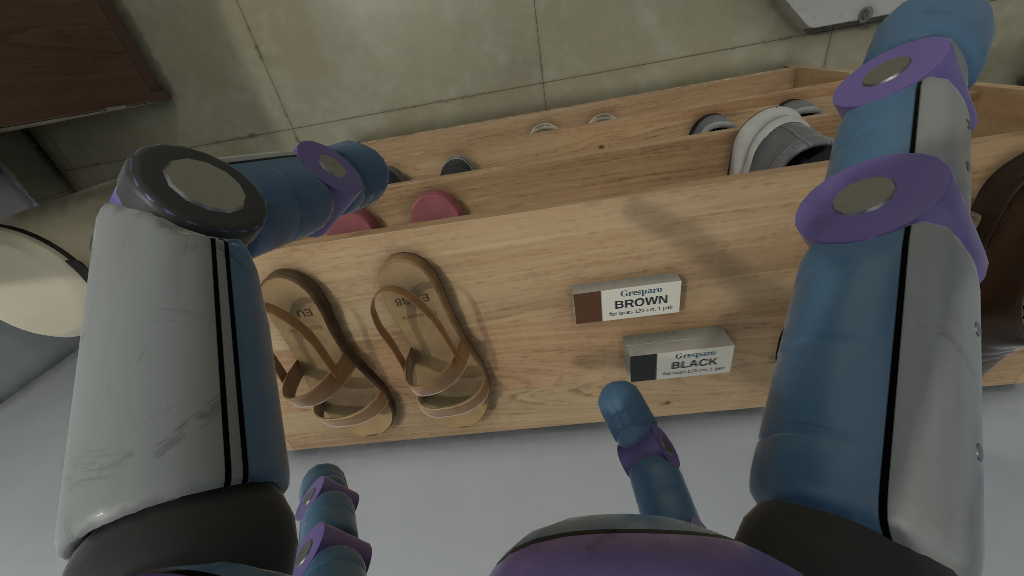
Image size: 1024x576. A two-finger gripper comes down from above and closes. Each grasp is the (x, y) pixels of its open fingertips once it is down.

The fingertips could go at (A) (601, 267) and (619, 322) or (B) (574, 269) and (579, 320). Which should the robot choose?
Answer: A

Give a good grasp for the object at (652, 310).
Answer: [[621, 320], [629, 268]]

